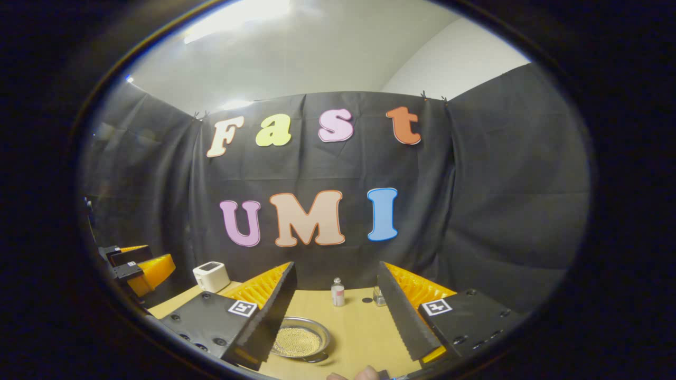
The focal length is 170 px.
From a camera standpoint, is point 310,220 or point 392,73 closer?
point 310,220

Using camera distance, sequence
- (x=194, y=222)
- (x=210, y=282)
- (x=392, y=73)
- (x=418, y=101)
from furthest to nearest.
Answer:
(x=392, y=73) → (x=418, y=101) → (x=194, y=222) → (x=210, y=282)

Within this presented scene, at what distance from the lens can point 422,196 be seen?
87.0cm

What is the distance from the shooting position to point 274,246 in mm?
835

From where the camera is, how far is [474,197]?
700mm

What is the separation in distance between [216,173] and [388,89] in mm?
2580

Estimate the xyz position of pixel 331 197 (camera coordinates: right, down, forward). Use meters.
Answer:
(-0.037, 0.016, 0.855)

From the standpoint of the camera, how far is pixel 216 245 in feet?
2.623

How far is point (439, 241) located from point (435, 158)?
578mm

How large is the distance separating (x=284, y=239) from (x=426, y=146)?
3.381 feet

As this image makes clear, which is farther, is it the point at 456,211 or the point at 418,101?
the point at 418,101

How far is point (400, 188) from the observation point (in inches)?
34.68

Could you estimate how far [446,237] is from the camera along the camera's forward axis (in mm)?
843

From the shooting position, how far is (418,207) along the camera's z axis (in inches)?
34.01

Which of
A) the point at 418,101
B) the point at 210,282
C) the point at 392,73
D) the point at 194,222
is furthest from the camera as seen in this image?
the point at 392,73

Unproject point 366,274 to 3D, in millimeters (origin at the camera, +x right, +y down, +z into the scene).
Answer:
(157, 508, 839)

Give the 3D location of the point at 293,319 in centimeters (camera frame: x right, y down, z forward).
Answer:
(-19.4, 60.9, 51.7)

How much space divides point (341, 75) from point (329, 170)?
203.4 centimetres

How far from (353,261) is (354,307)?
0.288 meters

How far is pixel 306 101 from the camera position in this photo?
0.907 meters

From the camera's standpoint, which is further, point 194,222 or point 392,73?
point 392,73

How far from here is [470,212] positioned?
27.96 inches

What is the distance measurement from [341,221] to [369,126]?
24.83 inches
